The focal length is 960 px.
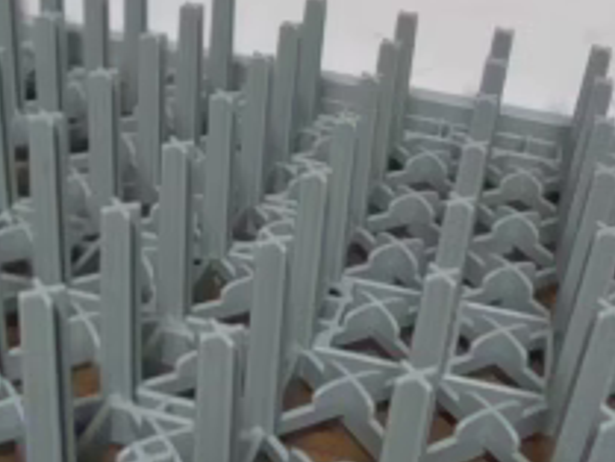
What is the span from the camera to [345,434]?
0.351m

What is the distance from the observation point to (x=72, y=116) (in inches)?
22.27

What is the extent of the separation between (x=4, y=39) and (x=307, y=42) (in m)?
0.190

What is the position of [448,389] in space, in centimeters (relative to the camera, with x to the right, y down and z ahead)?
(5.5, 6.1, 36.4)

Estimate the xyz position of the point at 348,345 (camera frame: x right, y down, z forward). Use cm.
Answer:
(1.8, 4.8, 40.0)

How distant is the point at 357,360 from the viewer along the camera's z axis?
1.202 ft

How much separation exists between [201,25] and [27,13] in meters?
0.145

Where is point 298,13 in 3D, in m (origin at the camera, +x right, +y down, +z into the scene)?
(-0.005, -0.136, 0.606)

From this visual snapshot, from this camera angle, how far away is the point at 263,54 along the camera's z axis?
61.7 centimetres

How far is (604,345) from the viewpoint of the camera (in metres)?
0.288

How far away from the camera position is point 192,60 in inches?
21.78

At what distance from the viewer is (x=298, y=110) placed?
56.1cm

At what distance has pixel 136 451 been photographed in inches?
12.43

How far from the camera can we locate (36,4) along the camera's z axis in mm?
636

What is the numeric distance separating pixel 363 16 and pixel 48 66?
0.192 metres
